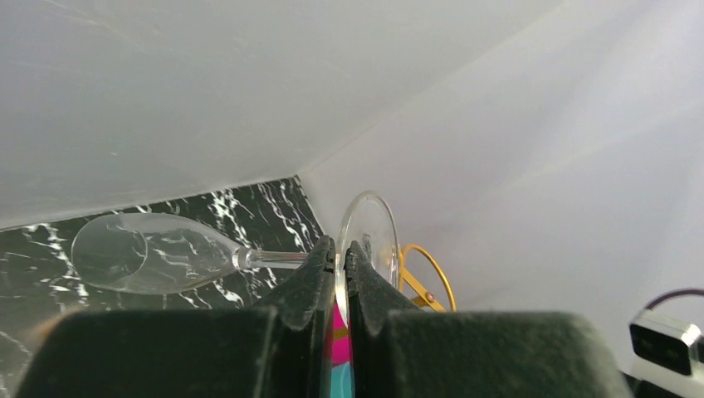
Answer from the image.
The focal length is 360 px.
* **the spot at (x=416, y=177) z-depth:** 30.3 inches.
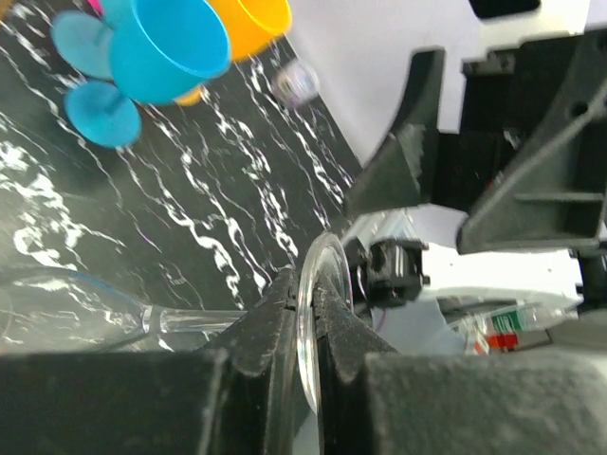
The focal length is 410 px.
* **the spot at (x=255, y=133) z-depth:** 23.3 inches.
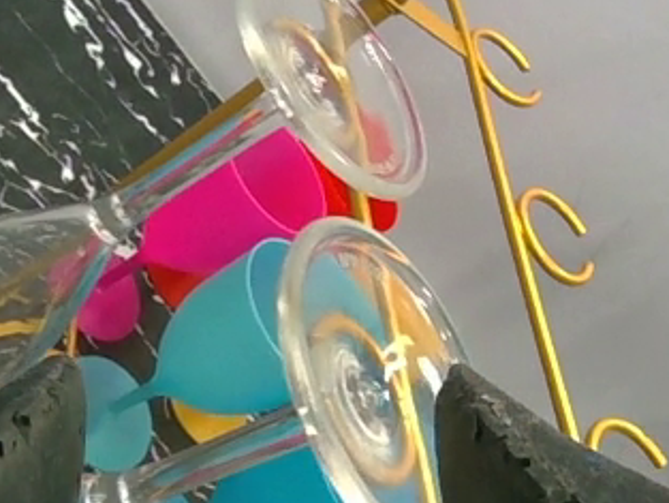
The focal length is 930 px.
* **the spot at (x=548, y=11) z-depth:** 30.4 inches.
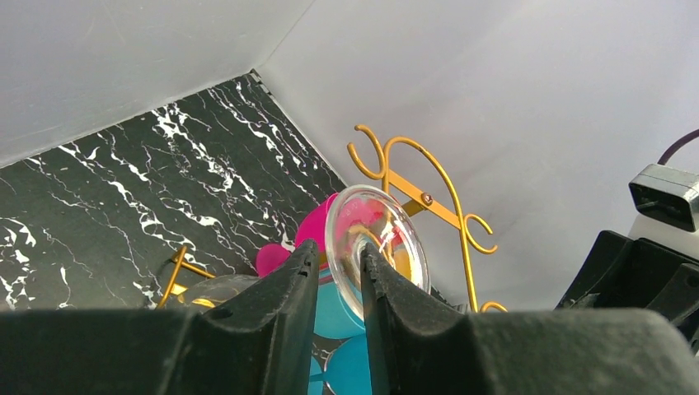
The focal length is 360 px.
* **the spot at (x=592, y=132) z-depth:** 23.2 inches.
